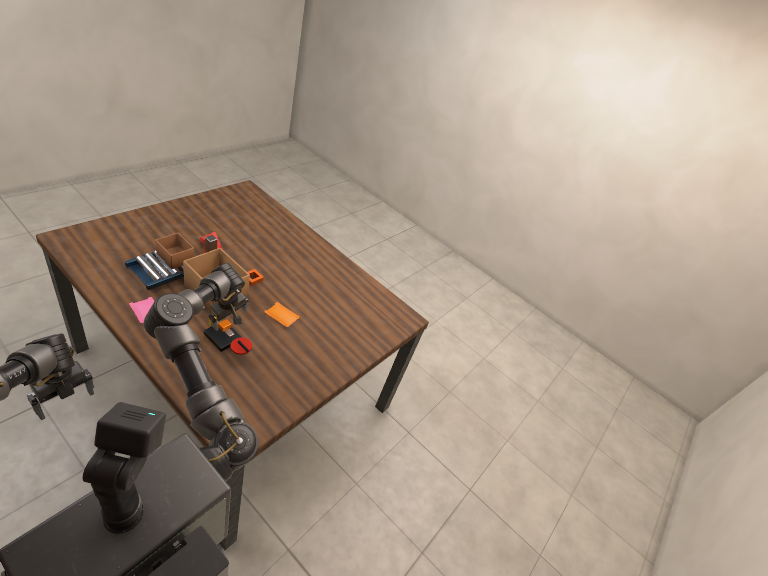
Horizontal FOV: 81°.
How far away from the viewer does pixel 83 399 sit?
230.3 centimetres

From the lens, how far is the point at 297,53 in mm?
4421

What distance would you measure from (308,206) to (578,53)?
7.915 feet

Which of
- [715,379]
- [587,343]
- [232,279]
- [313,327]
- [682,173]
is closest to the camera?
[232,279]

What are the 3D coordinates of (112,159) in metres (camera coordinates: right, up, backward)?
(-2.216, 1.049, -3.684)

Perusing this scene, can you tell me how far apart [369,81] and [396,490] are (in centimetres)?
339.5

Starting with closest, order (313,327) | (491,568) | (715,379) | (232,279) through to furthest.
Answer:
(232,279), (313,327), (491,568), (715,379)

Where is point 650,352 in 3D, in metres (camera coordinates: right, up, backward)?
(1.987, -0.481, -3.364)

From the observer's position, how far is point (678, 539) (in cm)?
238.8

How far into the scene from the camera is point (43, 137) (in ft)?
10.573

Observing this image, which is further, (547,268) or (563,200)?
(547,268)

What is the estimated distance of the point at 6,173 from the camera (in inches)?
125.35

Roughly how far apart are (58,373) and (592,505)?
2.706 meters

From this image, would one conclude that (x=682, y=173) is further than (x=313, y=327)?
Yes

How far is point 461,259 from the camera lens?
4110mm

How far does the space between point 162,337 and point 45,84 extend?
2.981 m

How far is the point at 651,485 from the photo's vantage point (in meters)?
2.801

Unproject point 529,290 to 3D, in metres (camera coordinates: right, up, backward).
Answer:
(1.234, -0.021, -3.826)

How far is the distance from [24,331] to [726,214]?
13.592 ft

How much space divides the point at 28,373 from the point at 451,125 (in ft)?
11.192

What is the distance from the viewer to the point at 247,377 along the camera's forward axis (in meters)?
1.734

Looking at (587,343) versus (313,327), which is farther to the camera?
(587,343)

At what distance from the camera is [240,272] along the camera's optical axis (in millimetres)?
1980
